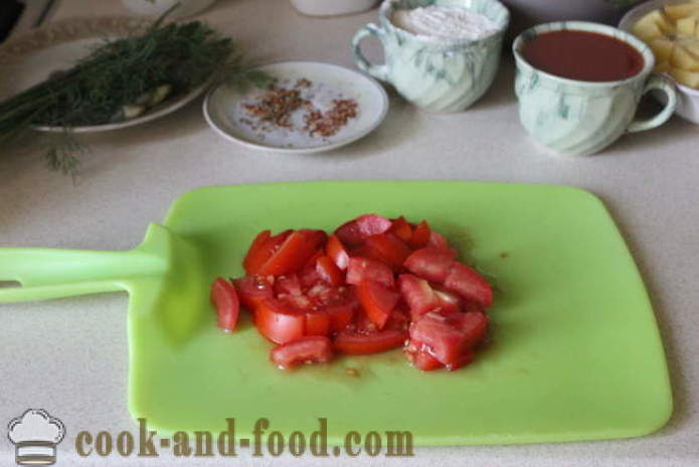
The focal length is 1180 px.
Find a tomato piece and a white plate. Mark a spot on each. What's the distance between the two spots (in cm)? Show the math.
Tomato piece: pixel (449, 334), depth ≈ 65.2 cm
White plate: pixel (297, 140), depth ≈ 84.8 cm
Gap in the image plane ≈ 15.4 cm
Depth gap = 84.8 − 65.2 = 19.6 cm
Total distance = √(gap in the image plane² + depth gap²) = √(15.4² + 19.6²) = 24.9 cm
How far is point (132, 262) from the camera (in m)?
0.708
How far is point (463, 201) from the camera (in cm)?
77.4
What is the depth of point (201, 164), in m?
0.835
